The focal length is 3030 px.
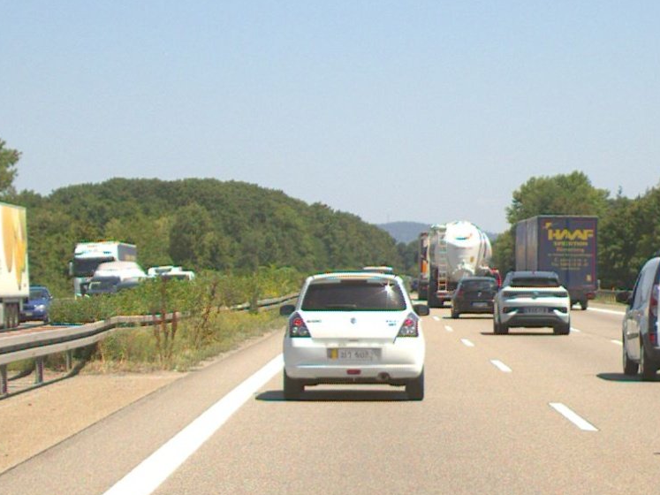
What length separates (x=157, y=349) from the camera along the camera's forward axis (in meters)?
46.9

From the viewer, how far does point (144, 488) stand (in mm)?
21185

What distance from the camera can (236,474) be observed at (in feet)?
74.0

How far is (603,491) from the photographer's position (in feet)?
69.3

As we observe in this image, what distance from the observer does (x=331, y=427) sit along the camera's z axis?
1159 inches

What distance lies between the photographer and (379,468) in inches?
931
